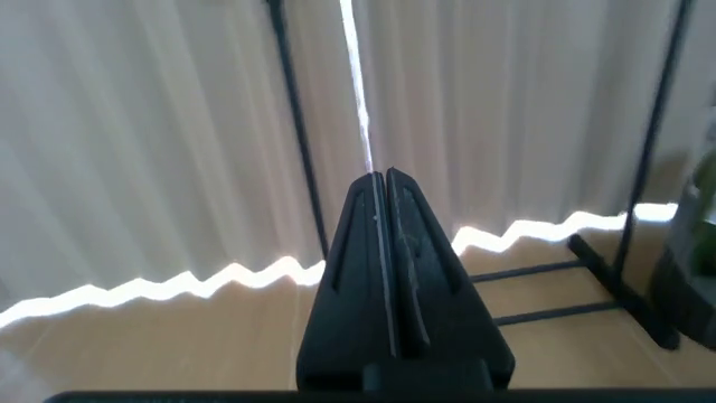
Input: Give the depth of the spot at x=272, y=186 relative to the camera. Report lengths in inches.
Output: 43.0
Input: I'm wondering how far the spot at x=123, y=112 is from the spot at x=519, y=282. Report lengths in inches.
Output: 46.4
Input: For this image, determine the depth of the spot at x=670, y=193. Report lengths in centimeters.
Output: 116.8
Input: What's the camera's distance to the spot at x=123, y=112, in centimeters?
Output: 95.5
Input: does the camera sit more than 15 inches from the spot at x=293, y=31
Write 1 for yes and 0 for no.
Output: 1
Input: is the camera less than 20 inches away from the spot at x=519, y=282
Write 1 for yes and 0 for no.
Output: 0
